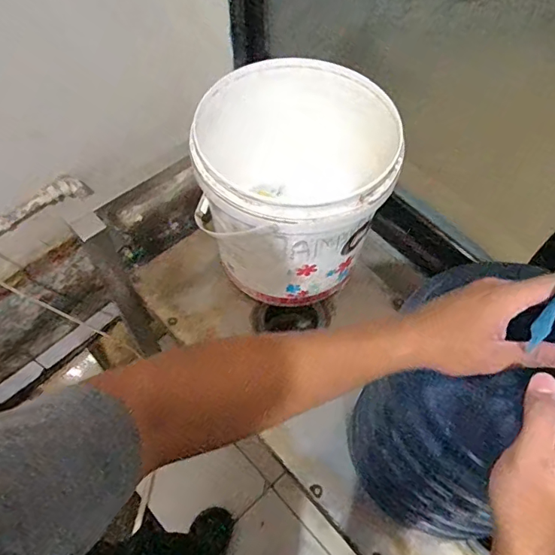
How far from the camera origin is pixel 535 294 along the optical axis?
0.388 meters

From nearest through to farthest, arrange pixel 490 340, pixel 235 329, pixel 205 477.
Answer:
pixel 490 340 → pixel 235 329 → pixel 205 477

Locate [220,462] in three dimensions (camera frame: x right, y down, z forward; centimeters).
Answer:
(-16.0, 52.1, 136.1)

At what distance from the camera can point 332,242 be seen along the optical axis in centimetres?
71.8

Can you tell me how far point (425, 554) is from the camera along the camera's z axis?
0.676 m

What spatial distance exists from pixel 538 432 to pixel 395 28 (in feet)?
1.938

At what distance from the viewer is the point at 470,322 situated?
0.395 metres

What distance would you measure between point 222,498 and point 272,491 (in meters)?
0.141

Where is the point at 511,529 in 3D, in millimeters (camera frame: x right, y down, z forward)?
(156, 168, 321)

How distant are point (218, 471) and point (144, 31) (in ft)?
3.708

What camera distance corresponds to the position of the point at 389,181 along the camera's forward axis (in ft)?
2.203

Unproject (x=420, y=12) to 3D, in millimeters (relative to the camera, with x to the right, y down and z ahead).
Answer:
(189, -352, 642)

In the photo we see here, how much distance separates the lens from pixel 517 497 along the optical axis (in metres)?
0.320

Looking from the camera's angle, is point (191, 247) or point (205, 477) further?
point (205, 477)

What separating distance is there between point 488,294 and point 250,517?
3.795 feet

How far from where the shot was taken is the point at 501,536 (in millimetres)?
325

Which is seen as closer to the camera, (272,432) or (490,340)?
(490,340)

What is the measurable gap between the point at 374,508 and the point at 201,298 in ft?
1.490

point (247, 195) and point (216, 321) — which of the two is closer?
point (247, 195)

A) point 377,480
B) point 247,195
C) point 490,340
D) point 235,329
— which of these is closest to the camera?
point 490,340

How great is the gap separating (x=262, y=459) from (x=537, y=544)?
1139 mm

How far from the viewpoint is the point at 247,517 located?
1.325m

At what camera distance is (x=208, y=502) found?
1.329 metres
